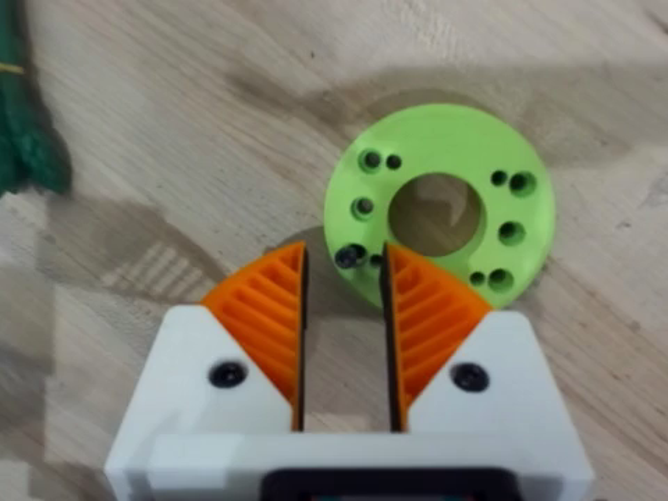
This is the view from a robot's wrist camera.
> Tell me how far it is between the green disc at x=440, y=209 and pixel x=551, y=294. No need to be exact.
about 2 inches
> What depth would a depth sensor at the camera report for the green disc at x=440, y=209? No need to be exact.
about 8 inches
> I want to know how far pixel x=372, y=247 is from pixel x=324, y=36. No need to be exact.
about 3 inches
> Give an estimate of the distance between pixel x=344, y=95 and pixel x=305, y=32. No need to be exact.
about 1 inch
